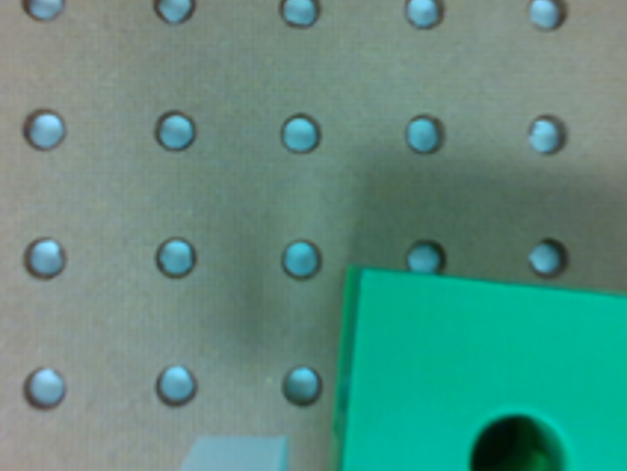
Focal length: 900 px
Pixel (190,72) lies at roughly 18 cm from the camera.
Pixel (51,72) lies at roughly 18 cm from the camera.
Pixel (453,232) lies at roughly 18 cm from the camera.
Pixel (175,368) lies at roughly 18 cm from the camera.
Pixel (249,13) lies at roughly 18 cm from the camera.
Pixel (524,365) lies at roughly 15 cm from the camera.
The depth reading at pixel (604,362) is 15 cm.
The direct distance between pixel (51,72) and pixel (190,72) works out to 3 cm.
